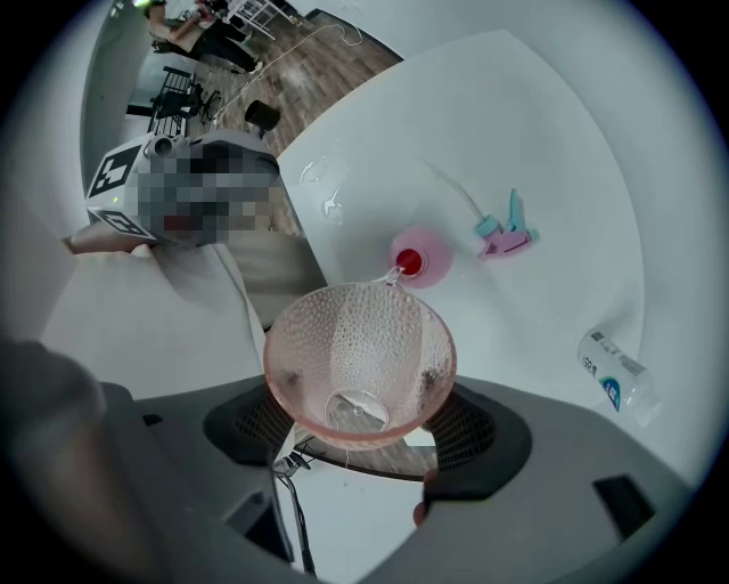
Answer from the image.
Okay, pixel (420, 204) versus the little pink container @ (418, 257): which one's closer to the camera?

The little pink container @ (418, 257) is nearer the lens.

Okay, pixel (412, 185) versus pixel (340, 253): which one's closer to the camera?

Pixel (412, 185) is nearer the lens.

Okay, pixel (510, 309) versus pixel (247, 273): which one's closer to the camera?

Pixel (510, 309) is nearer the lens.

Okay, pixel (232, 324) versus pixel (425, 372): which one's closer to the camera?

Pixel (425, 372) is nearer the lens.

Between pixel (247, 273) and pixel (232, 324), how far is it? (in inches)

~3.9 in

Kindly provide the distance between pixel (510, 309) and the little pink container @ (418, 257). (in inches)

Approximately 8.8 in.

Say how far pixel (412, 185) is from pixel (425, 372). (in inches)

They're about 10.7 in apart.

